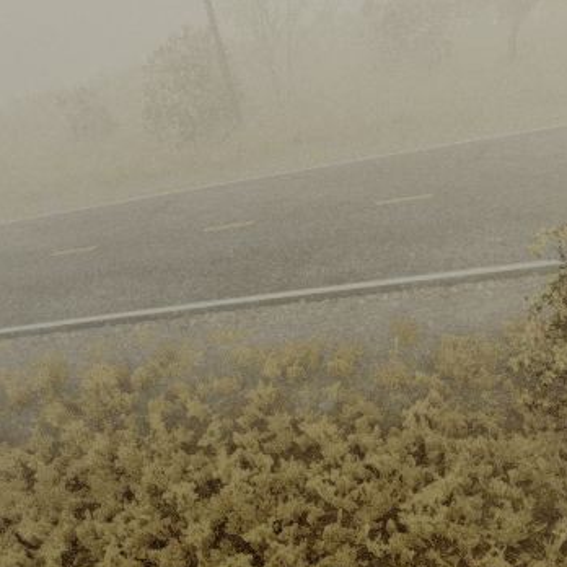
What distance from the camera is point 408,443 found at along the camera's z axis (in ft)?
26.8

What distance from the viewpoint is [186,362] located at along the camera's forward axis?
11028mm

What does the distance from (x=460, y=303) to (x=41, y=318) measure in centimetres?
1043

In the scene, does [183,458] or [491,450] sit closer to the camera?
[491,450]

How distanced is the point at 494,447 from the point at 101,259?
12.2 meters

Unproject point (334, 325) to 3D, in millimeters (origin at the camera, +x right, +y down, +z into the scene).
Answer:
(1099, 922, 11011)

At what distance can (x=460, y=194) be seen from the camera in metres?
13.9

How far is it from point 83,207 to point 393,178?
1130cm

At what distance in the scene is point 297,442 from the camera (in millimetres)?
8436

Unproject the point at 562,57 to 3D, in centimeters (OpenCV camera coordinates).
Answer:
(1062, -833, 2101)

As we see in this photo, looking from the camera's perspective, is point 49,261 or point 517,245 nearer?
point 517,245

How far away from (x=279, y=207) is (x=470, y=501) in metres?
10.7

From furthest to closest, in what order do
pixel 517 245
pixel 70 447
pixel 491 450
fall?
pixel 517 245
pixel 70 447
pixel 491 450

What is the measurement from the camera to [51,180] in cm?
2361

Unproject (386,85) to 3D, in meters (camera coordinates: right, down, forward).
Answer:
(4.44, -8.12, 23.67)

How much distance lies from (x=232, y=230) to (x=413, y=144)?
282 inches

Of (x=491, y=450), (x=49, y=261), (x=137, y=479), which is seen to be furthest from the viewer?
(x=49, y=261)

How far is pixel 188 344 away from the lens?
1169 cm

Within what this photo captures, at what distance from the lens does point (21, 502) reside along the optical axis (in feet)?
28.2

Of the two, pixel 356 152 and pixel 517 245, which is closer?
pixel 517 245

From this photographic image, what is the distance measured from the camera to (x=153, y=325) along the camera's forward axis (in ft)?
41.5

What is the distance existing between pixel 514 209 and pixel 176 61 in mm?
16845

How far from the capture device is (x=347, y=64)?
2718 cm
